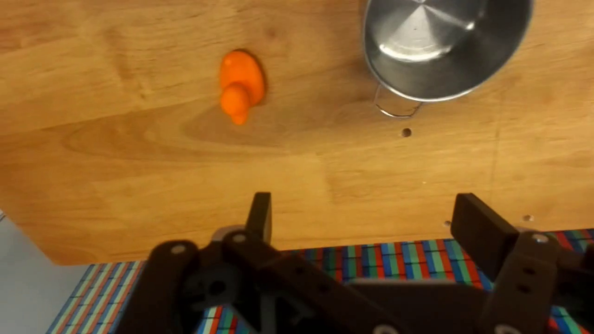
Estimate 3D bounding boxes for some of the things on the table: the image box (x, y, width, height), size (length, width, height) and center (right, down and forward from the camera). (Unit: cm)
- orange toy: [220, 51, 45, 74]; [4.5, 3.2, 5.1]; [-4.5, -7.0, 27.9] cm

